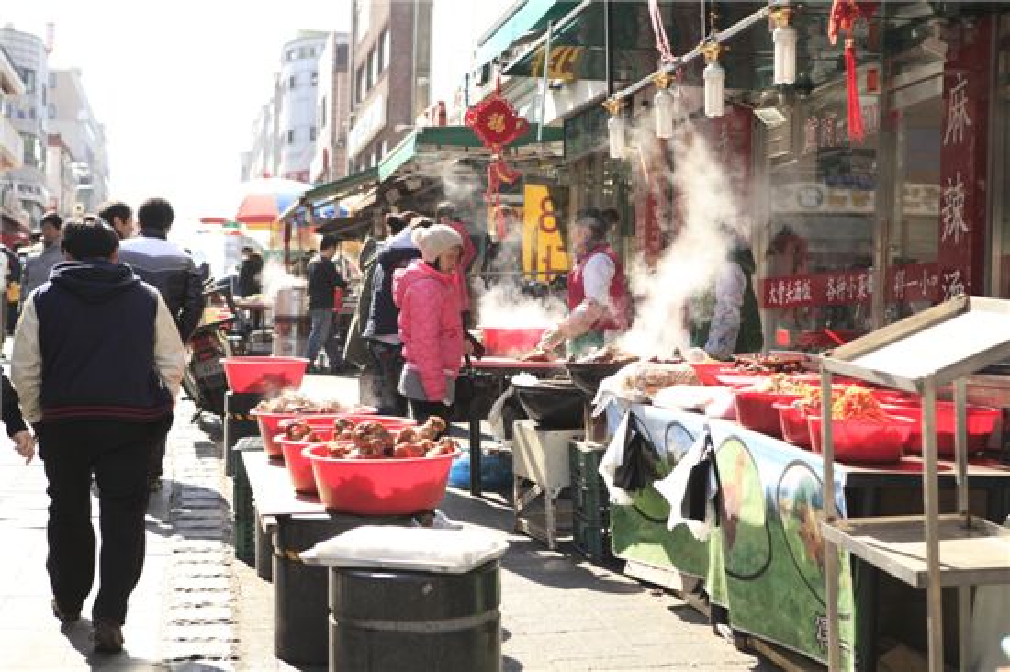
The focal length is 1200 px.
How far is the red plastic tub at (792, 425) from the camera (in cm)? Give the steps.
Endpoints: (795, 401), (800, 447)
Physical size ≈ 18.2 cm
Size in pixels = √((800 - 795)² + (447 - 401)²) = 46 px
Distance = focal length × physical size / size in pixels = 1200 × 18.2 / 46 = 474.8 cm
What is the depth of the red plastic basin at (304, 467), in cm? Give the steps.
Endpoints: (316, 433), (316, 494)
Physical size ≈ 25.8 cm
Size in pixels = 494 - 433 = 61 px
Distance = focal length × physical size / size in pixels = 1200 × 25.8 / 61 = 507.5 cm
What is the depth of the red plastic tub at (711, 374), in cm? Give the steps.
Endpoints: (690, 366), (733, 366)
Physical size ≈ 23.2 cm
Size in pixels = 733 - 690 = 43 px
Distance = focal length × physical size / size in pixels = 1200 × 23.2 / 43 = 647.4 cm
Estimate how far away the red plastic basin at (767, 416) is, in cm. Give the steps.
Endpoints: (735, 392), (791, 402)
Physical size ≈ 23.9 cm
Size in pixels = √((791 - 735)² + (402 - 392)²) = 57 px
Distance = focal length × physical size / size in pixels = 1200 × 23.9 / 57 = 503.2 cm
